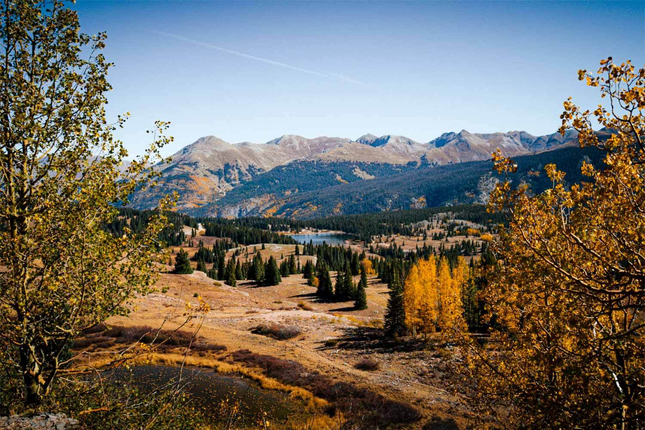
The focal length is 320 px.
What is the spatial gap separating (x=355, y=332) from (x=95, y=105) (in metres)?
50.4

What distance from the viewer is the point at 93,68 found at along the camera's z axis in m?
8.27

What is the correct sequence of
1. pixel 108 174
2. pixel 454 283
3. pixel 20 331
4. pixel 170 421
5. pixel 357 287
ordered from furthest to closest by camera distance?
pixel 357 287, pixel 454 283, pixel 170 421, pixel 108 174, pixel 20 331

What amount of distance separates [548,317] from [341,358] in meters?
38.0

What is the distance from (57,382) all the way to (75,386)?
92 cm

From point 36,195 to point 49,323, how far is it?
9.90ft

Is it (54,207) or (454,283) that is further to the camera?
(454,283)

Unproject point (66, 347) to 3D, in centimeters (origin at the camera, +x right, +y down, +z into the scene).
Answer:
(-1384, 716, 1706)

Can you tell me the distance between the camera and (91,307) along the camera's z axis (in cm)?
714

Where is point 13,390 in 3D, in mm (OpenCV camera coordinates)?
(-8054, 4572, 8203)

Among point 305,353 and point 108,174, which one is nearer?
point 108,174

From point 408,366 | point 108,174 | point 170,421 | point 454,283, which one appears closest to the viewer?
point 108,174

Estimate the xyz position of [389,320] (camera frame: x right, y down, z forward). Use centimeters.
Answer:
(1074, 1691, 5028)

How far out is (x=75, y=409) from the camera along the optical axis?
972 centimetres

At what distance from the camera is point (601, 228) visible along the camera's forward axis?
596 centimetres

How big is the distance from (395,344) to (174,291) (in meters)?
45.2

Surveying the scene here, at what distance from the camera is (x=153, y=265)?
27.0 feet

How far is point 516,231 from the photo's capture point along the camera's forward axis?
255 inches

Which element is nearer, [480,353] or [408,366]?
[480,353]

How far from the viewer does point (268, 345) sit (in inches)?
1734

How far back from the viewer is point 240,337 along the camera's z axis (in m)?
46.9

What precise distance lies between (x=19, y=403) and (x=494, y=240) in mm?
13617

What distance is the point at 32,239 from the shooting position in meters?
7.08
